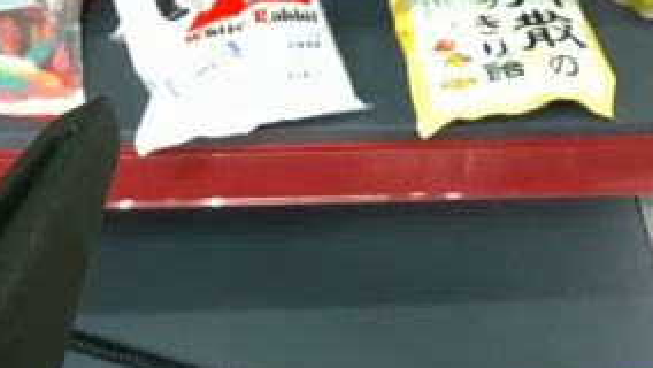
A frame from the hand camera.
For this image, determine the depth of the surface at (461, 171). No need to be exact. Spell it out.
forty-four centimetres
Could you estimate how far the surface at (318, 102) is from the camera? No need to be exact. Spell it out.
forty-two centimetres
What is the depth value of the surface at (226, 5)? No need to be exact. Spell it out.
forty-four centimetres
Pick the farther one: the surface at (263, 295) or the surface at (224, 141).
the surface at (263, 295)
